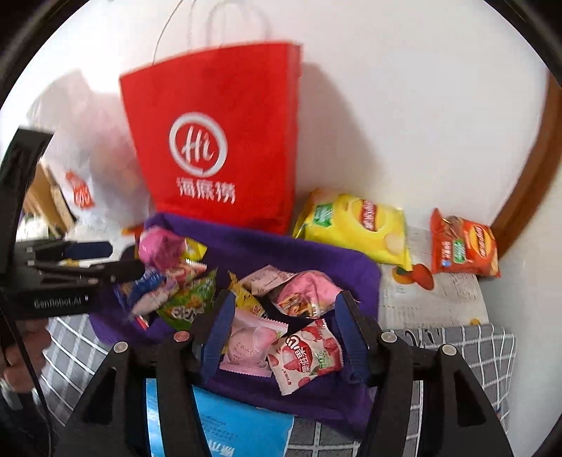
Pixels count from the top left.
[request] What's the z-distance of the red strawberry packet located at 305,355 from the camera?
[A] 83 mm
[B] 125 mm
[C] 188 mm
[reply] [C]
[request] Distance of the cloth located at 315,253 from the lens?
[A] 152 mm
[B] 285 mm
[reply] [B]
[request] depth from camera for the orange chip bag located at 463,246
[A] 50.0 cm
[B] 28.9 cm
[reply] [B]
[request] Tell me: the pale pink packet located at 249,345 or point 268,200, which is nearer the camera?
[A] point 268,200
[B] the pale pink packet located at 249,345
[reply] [B]
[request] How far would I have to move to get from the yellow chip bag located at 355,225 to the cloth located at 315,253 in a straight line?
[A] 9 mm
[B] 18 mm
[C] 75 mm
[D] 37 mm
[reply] [C]
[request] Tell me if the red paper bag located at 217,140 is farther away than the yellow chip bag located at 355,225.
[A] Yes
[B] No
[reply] [B]
